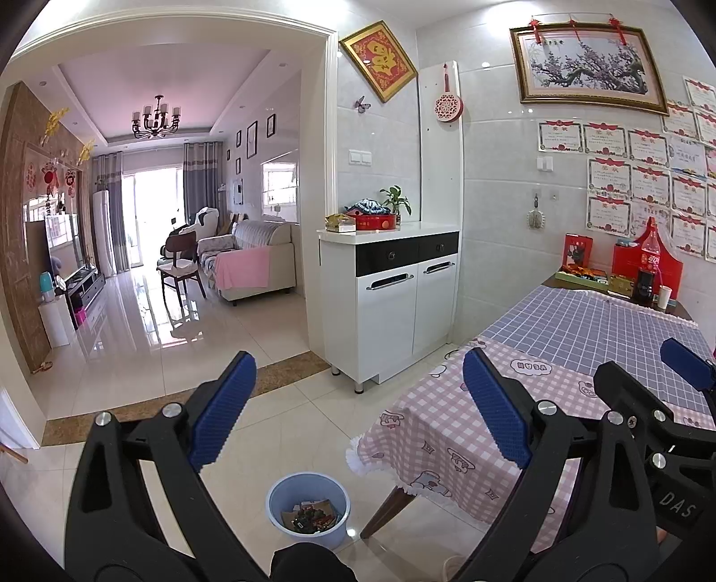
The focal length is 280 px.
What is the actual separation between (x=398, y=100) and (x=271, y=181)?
2.201 m

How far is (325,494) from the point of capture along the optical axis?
0.698 m

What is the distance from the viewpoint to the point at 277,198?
3.247 meters

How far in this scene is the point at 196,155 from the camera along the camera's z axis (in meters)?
4.692

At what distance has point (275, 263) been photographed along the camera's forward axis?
282.5cm

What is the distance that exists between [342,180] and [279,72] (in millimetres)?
2105

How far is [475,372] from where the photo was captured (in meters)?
0.100

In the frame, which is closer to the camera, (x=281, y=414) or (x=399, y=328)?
(x=281, y=414)

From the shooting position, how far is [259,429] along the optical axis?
1143mm

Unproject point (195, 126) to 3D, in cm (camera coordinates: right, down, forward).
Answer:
(-306.2, -279.0, 393.3)

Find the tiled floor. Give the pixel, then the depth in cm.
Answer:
(285, 416), 125.6 cm

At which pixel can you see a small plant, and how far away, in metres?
(395,202), 1.616 metres

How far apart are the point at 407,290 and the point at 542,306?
0.805 metres

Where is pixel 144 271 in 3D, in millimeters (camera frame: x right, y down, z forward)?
(-4108, -87, 4093)

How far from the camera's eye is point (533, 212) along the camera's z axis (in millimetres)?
1352

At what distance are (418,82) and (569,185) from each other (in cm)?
131.5

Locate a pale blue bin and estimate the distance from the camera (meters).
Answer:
(308, 481), 0.689 meters

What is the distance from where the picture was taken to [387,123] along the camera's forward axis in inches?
63.07

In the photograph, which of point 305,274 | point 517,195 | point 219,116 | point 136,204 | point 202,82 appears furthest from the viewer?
point 136,204

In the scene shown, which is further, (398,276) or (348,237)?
(398,276)
